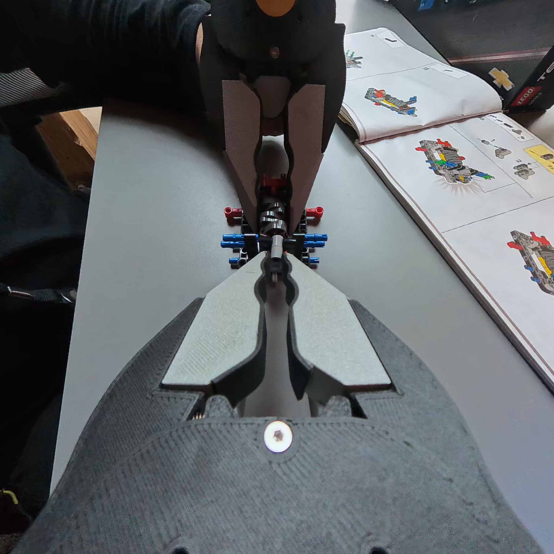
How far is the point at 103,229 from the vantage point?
206 mm

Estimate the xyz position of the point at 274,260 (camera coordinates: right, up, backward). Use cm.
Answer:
(-0.2, 1.0, -14.4)

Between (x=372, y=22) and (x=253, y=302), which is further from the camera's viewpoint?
(x=372, y=22)

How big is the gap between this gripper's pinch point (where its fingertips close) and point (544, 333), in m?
0.195

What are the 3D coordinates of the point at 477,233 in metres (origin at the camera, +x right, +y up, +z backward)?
(0.173, 0.038, -0.201)

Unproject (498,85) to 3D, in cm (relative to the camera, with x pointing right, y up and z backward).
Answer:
(27.0, 23.3, -28.4)

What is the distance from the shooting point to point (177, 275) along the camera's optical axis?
186 mm

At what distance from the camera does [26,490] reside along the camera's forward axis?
217 millimetres

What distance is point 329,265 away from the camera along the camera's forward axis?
191 mm

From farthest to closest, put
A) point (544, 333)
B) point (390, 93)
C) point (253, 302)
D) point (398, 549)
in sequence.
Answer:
point (390, 93) > point (544, 333) > point (253, 302) > point (398, 549)

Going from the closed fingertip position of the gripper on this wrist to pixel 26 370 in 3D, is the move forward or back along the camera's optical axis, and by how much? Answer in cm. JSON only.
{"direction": "forward", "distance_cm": 4.4}

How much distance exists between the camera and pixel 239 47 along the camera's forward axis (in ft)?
0.467

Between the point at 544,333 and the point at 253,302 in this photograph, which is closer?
the point at 253,302

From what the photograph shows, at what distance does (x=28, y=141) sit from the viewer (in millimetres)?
368

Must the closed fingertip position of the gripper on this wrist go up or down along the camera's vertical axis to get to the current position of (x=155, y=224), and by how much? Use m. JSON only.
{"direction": "up", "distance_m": 0.034}

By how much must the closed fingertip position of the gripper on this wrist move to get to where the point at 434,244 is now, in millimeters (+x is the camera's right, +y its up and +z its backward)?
(136, 14, -47)

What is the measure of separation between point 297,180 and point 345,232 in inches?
2.59

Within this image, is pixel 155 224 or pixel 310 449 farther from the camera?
pixel 155 224

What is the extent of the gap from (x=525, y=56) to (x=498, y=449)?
388 millimetres

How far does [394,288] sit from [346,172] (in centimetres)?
13.3

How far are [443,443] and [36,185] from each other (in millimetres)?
342

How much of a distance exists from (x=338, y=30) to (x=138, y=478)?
0.228 m

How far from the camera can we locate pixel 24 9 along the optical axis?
0.226m

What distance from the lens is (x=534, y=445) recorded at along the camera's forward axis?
137 millimetres

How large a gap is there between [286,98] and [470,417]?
251mm

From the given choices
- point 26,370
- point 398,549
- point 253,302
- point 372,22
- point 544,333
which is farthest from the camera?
point 372,22

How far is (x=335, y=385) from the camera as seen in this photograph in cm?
6.5
